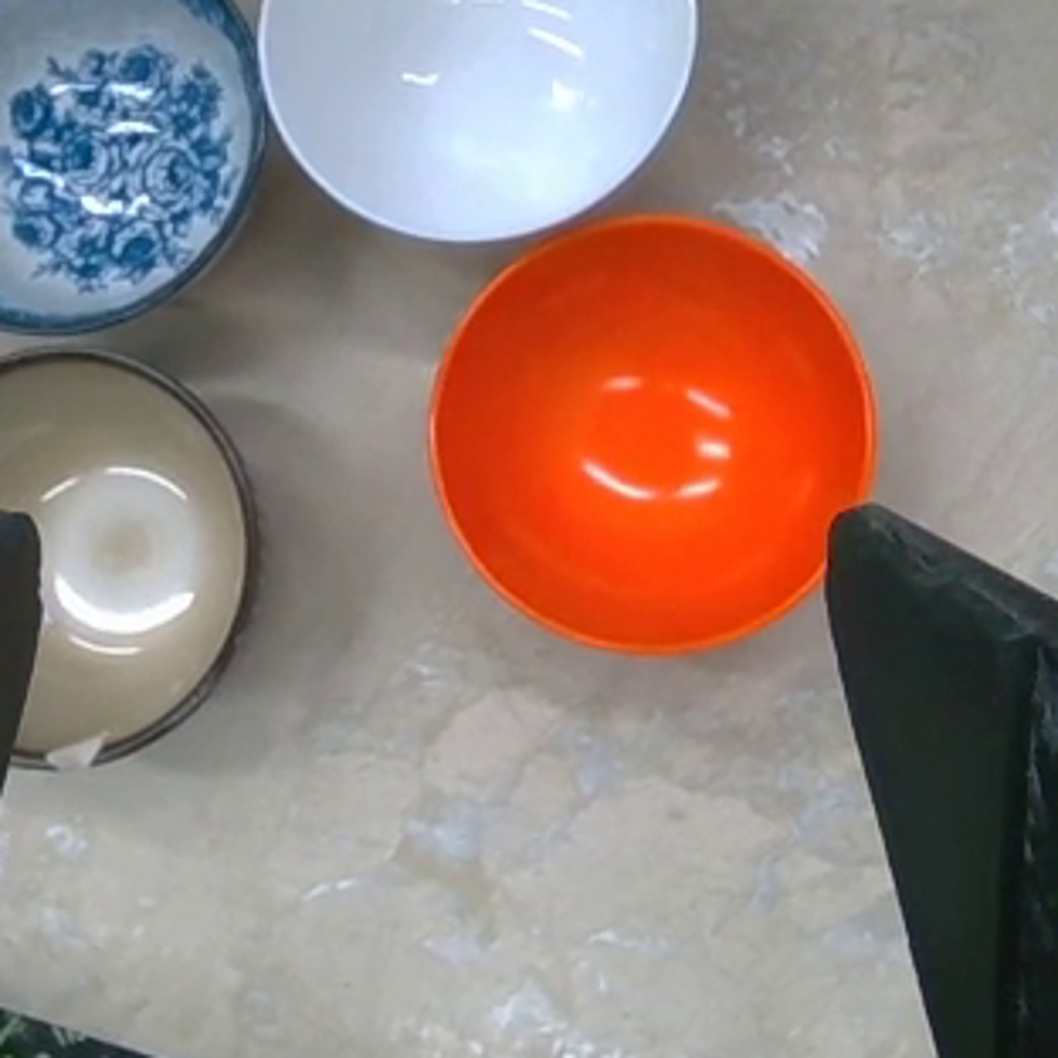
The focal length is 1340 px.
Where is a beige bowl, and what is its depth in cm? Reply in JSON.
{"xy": [83, 442], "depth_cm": 39.3}
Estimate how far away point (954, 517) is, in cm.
37.9
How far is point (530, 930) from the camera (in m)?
0.38
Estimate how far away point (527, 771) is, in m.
0.39
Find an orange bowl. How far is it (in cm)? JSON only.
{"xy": [656, 408], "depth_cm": 37.6}
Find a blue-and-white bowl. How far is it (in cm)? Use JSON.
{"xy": [66, 137], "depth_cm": 42.3}
